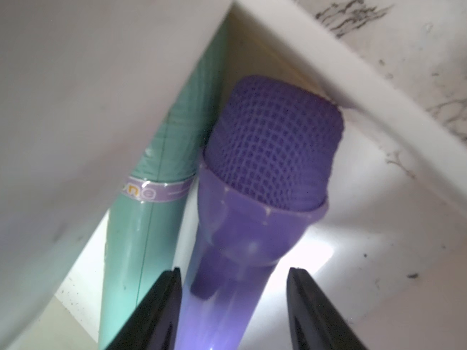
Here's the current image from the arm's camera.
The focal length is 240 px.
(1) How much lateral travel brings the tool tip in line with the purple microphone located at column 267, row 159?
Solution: Right: 0.5 inches.
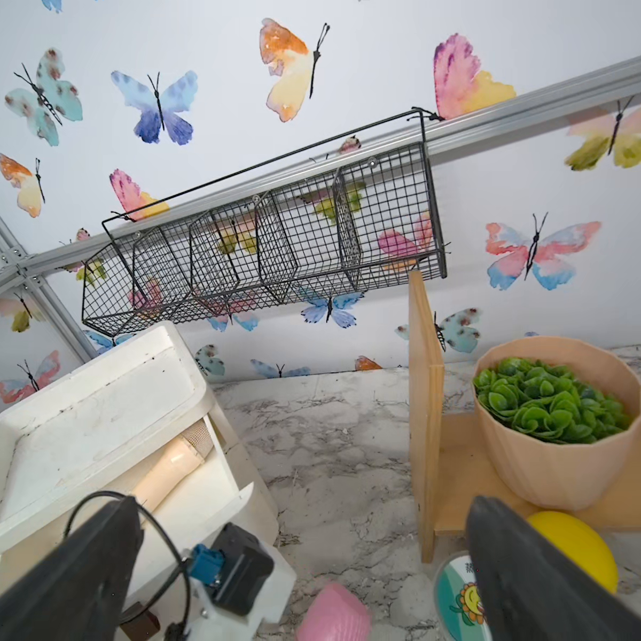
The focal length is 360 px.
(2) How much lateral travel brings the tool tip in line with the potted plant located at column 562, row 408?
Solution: Right: 9.4 inches.
